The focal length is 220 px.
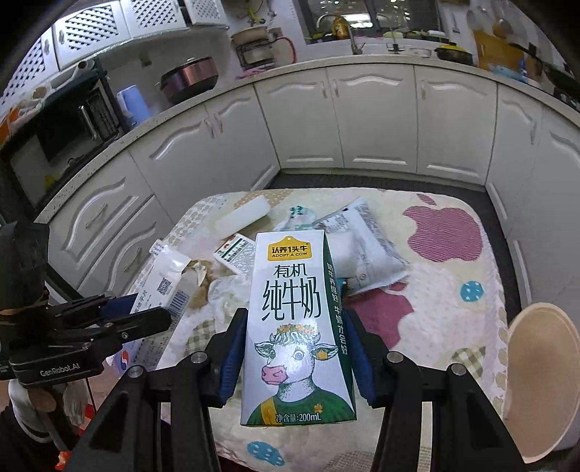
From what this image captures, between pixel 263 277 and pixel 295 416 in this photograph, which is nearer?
pixel 295 416

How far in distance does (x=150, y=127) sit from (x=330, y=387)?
91.3cm

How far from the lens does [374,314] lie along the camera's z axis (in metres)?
0.218

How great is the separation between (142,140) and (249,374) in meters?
0.878

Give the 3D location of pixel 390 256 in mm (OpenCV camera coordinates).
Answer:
(108, -1, 227)

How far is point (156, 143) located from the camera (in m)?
0.657

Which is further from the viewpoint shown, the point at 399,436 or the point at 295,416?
the point at 295,416

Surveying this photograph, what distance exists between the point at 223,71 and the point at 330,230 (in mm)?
1829

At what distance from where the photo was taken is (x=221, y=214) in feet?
1.390

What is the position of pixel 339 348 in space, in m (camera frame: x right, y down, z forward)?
(0.020, 0.039, 0.090)

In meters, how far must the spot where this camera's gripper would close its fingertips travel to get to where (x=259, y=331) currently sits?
0.035

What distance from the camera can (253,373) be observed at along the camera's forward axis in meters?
0.086

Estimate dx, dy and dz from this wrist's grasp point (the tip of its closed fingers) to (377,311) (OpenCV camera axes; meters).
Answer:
(0.089, 0.020, 0.090)

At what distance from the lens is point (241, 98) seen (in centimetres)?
99.8

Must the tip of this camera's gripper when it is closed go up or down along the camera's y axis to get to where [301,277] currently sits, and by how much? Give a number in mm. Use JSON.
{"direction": "up", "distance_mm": 26}

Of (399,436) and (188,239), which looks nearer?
(399,436)

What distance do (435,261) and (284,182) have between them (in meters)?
1.341

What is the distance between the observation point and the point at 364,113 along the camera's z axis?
980 mm

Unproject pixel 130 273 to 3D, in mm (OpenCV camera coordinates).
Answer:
(-594, 60, 669)

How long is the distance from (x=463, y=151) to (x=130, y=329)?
4.725 feet

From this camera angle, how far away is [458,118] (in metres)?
0.742

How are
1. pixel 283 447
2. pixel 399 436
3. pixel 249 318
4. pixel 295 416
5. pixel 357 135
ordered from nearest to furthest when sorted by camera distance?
pixel 399 436 → pixel 295 416 → pixel 249 318 → pixel 283 447 → pixel 357 135

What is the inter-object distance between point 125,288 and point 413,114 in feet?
4.996

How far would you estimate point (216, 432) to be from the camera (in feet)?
0.546

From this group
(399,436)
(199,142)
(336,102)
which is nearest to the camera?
(399,436)

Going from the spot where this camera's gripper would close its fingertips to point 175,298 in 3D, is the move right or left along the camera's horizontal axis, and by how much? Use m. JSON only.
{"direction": "left", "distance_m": 0.089}

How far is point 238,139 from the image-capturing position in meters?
1.070
